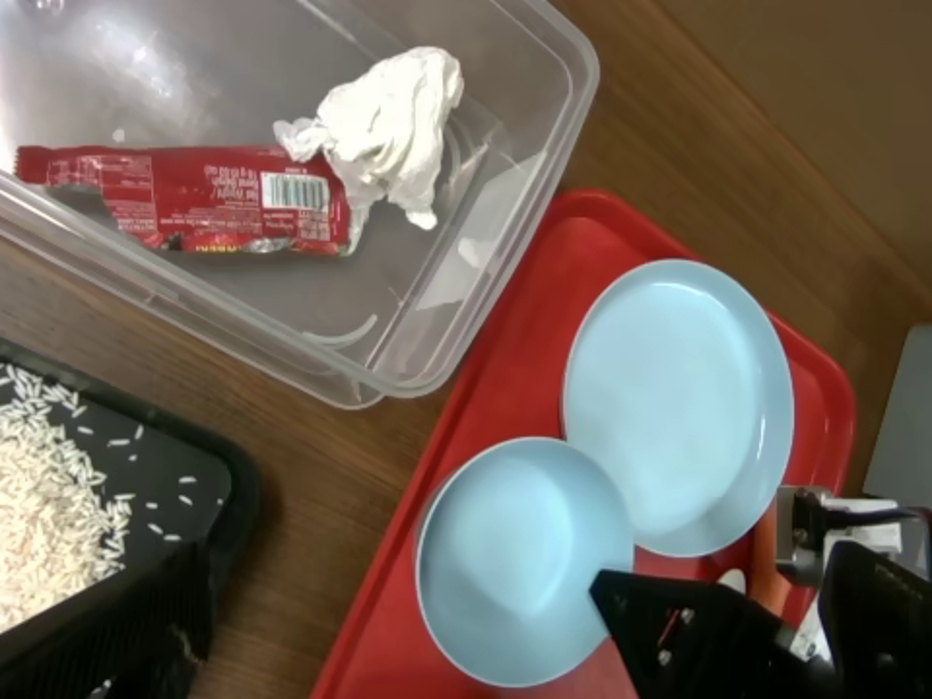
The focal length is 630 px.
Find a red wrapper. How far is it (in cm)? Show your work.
Position in the image: (193, 185)
Endpoints: (182, 249), (185, 148)
Size in the image = √((185 - 182)² + (249 - 148)²) = 101 px
Real size ≈ 4.6 cm
Depth = focal length · real size / size in the image = 630 · 4.6 / 101 = 28.7 cm
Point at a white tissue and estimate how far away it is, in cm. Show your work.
Position in the image: (387, 105)
Endpoints: (355, 79), (436, 221)
Size in the image = √((436 - 355)² + (221 - 79)²) = 163 px
Real size ≈ 8.0 cm
Depth = focal length · real size / size in the image = 630 · 8.0 / 163 = 30.9 cm
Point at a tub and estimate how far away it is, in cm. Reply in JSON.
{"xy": [521, 177], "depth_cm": 29.3}
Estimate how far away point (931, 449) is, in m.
0.47
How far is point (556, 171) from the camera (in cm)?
27.3
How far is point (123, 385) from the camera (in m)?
0.28
